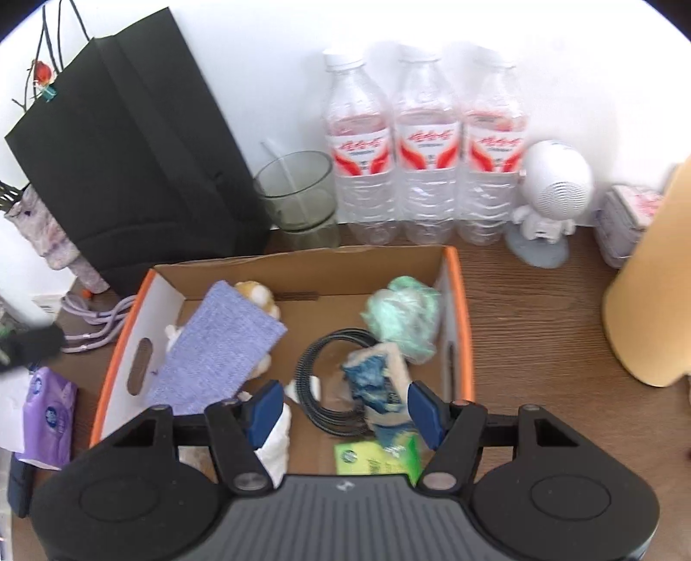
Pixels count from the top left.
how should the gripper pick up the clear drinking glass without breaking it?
gently, with a light grip
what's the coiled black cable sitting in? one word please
box
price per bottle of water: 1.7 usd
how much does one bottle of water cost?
1.7 usd
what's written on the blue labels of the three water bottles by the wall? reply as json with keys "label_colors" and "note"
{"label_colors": ["red", "white"], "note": "the labels aren't blue, they're red and white, and the writing is too blurry to read for sure"}
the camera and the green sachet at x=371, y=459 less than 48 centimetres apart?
Yes.
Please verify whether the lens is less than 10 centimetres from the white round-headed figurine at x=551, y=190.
No.
